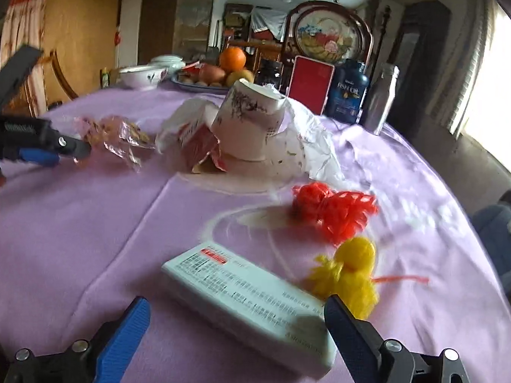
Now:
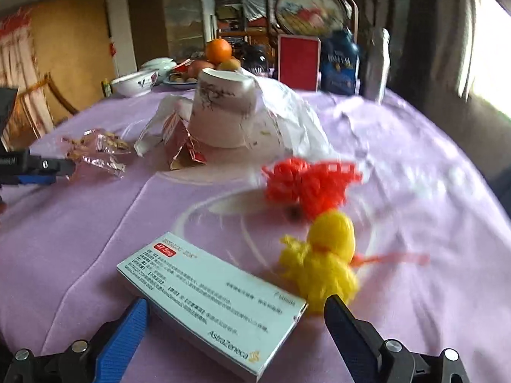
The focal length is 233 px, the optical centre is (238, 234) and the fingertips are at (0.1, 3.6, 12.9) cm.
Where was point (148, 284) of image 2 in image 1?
[211, 287]
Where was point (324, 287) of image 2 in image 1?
[351, 302]
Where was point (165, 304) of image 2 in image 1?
[235, 307]
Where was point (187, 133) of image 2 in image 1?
[216, 139]
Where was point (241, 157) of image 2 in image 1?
[260, 172]
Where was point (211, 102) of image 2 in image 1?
[242, 113]
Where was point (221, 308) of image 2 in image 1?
[284, 315]
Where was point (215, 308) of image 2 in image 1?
[280, 315]
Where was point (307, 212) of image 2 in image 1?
[329, 233]
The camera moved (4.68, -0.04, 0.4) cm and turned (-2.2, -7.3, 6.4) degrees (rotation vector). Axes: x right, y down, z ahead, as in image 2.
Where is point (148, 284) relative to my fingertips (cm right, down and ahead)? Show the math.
In image 1: (211, 287)
Lens distortion: small
Without the rotation = (211, 287) rotated by (2.2, 7.3, -6.4) degrees = (246, 278)
Shift in x = 246 − 148 = 98 px
Pixels from centre = 246 − 238 = 8 px
Depth = (focal length × move right − pixels from centre × move ahead) / shift = (233 × 4.68 − 8 × 0.4) / 98 = (1090.44 − 3.2) / 98 = 1087.24 / 98 = 11.1 cm
Right of the camera ≈ -4.6 cm
Down from the camera ≈ 2.5 cm
From the fingertips = (right, down, depth) − fingertips = (-4.6, 2.5, 11.1) − (0.1, 3.6, 12.9) = (-4.7, -1.1, -1.8) cm
Between the fingers? maybe
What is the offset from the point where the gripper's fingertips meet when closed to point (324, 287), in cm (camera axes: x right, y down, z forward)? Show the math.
In image 1: (351, 302)
Lens distortion: too large to triangulate
Depth ≈ 11.8 cm
Right of the camera ≈ 4.7 cm
Down from the camera ≈ 2.9 cm
From the fingertips = (right, down, depth) − fingertips = (4.7, 2.9, 11.8) − (0.1, 3.6, 12.9) = (4.6, -0.7, -1.1) cm
Between the fingers? maybe
